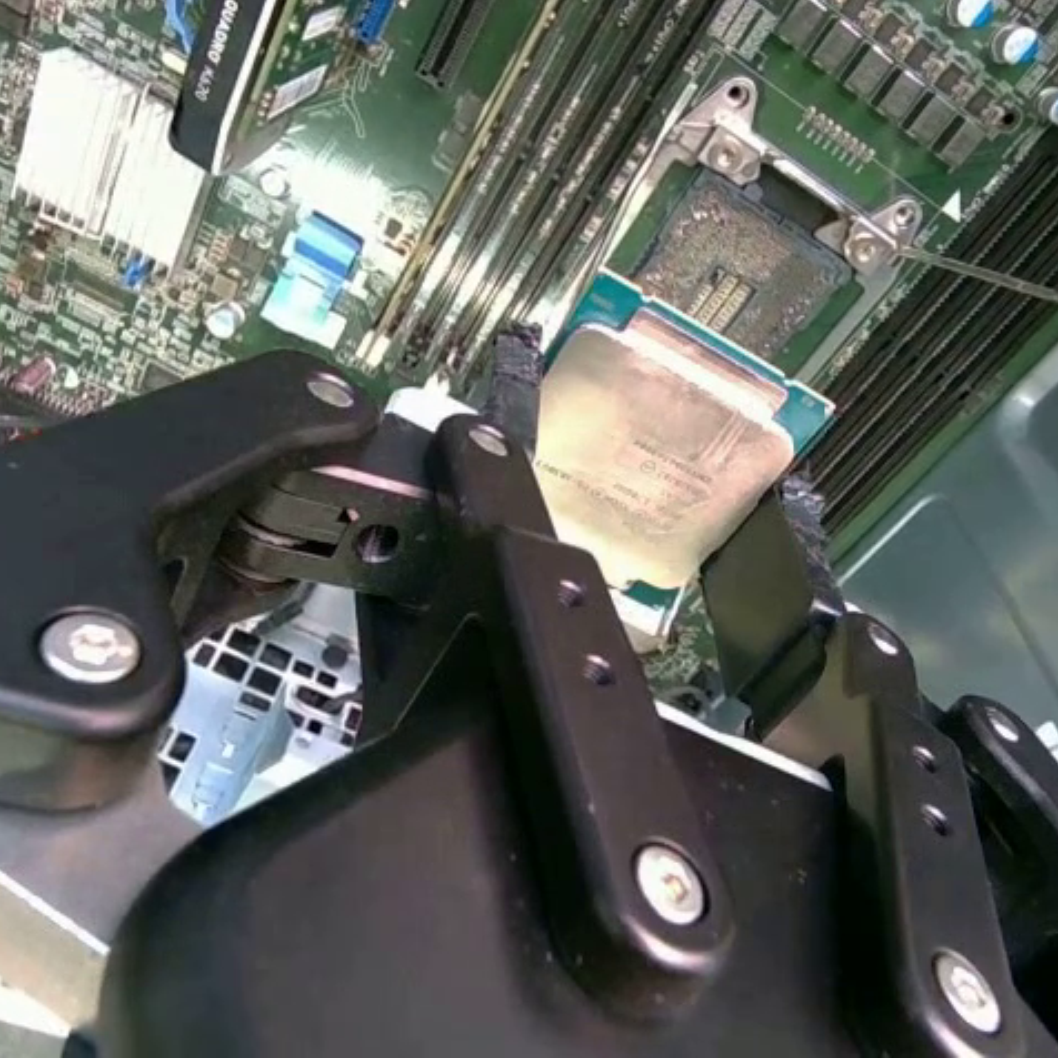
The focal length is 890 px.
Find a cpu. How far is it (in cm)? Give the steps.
Location: (672, 436)
Endpoints: (540, 394), (741, 522)
Size in pixels = sqrt((741 - 540)^2 + (522 - 394)^2) = 238 px
Actual size: about 4.1 cm
Depth = focal length * actual size / size in pixels = 890 * 4.1 / 238 = 15.3 cm
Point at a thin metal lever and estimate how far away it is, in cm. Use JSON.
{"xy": [1005, 278], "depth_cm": 24.3}
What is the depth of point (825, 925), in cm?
7.6
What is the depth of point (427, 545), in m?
0.110
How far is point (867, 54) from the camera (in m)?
0.212
